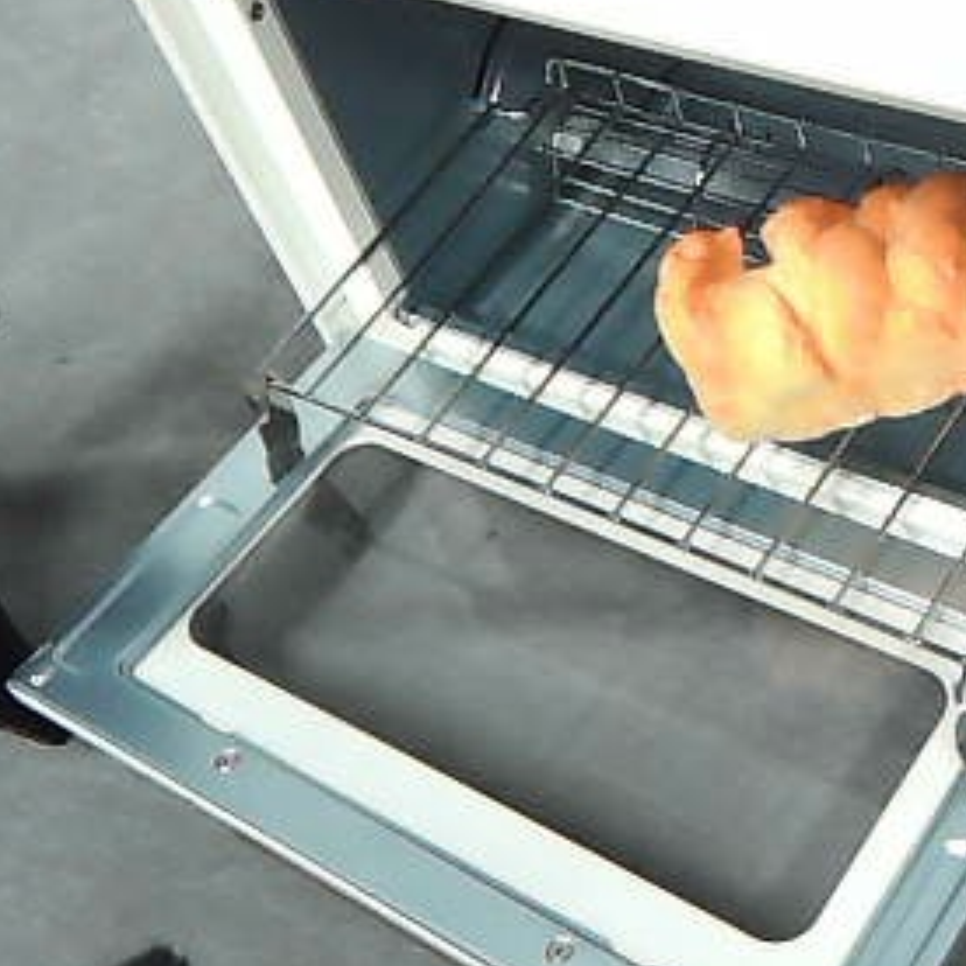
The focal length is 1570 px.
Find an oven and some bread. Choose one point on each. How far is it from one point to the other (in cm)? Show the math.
Oven: pixel (680, 722), depth ≈ 47.9 cm
Bread: pixel (915, 295), depth ≈ 40.3 cm
Gap in the image plane ≈ 12.9 cm
Depth gap = 47.9 - 40.3 = 7.6 cm
Straight-line distance = sqrt(gap in the image plane^2 + depth gap^2) = sqrt(12.9^2 + 7.6^2) = 15.0 cm
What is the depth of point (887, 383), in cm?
41.4
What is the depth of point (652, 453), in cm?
49.6
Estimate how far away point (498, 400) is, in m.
0.524
